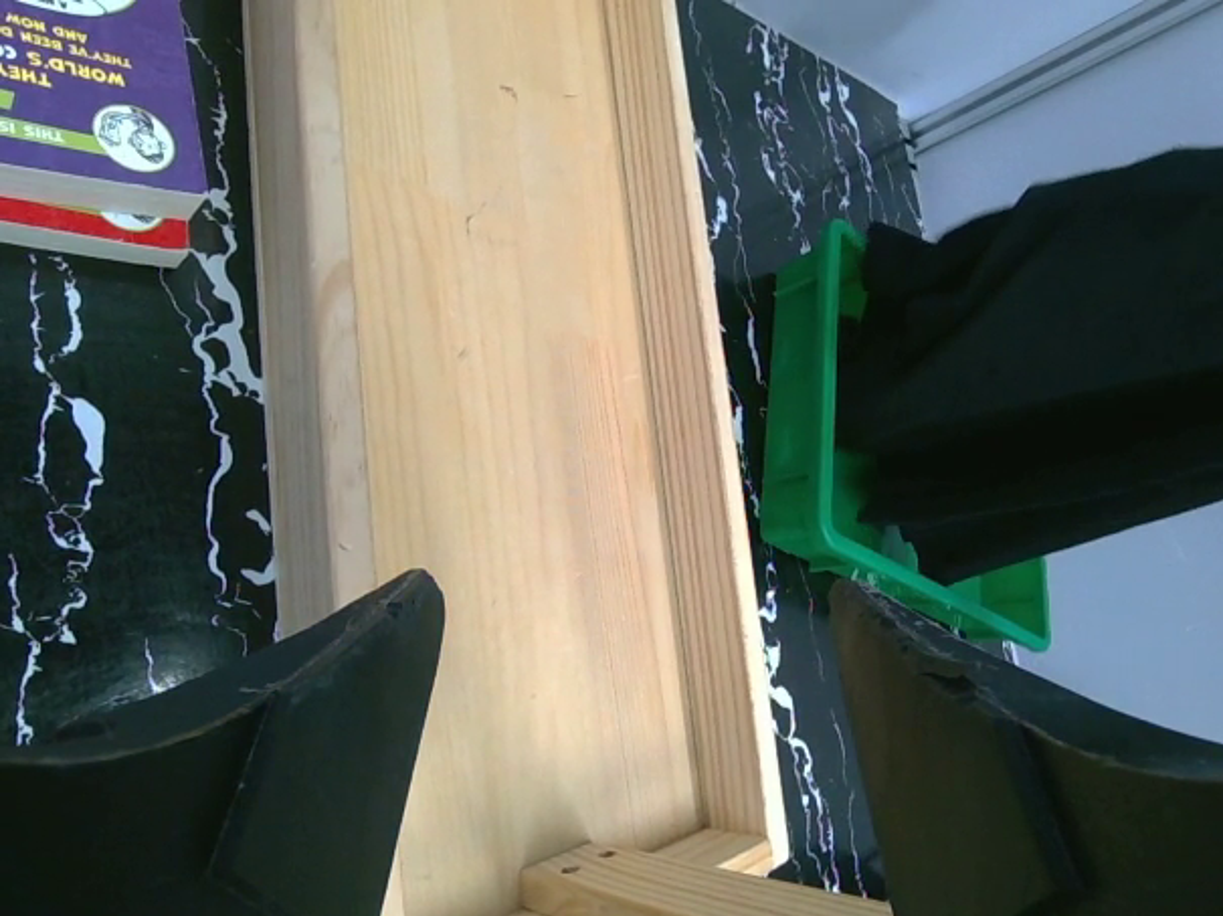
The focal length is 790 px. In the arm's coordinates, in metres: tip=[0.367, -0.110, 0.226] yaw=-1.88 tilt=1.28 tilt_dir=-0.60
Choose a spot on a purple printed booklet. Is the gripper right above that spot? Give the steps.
Purple printed booklet: at (96, 81)
Going straight down, the gripper lands at: (249, 656)
Gap right in the image: about -0.090 m
Gap up in the image: about 0.178 m
Image right, in the arm's axes = (cos(yaw), sin(yaw)) = (cos(-1.88), sin(-1.88)) = (-0.304, -0.953)
Image up, in the arm's axes = (-sin(yaw), cos(yaw)) = (0.953, -0.304)
Move = gap right * image right + gap up * image up = -0.090 * (-0.304, -0.953) + 0.178 * (0.953, -0.304) = (0.197, 0.032) m
Goal = tip + move = (0.367, -0.110) + (0.197, 0.032) = (0.564, -0.078) m
Length of the move = sqrt(0.197^2 + 0.032^2) = 0.200 m
Lined up (within 0.02 m)? 0.200 >= 0.02, so no
